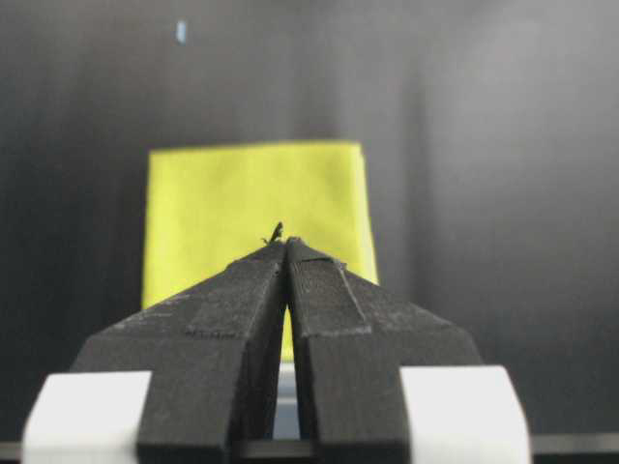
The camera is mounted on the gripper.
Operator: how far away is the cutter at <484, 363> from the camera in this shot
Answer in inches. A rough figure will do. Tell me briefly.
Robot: I don't see the cutter anywhere in the frame.
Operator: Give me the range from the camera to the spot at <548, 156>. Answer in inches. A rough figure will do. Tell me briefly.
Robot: 17 inches.
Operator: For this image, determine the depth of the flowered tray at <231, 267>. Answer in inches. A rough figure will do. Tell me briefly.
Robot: The camera can't see the flowered tray from here.
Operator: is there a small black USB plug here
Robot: No
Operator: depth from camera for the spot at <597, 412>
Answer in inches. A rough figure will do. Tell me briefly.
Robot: Its depth is about 15 inches.
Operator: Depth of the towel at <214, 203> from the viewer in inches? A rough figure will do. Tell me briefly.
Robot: Looks like 16 inches.
